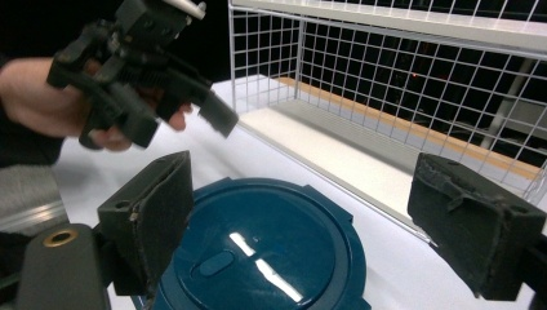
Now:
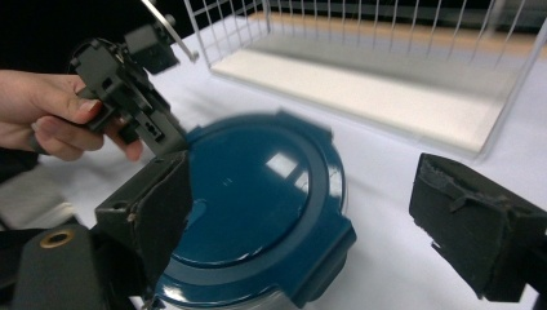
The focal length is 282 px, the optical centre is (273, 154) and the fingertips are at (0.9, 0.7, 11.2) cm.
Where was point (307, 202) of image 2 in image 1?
[330, 279]
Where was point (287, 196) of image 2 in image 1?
[310, 268]
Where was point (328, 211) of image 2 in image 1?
[349, 293]
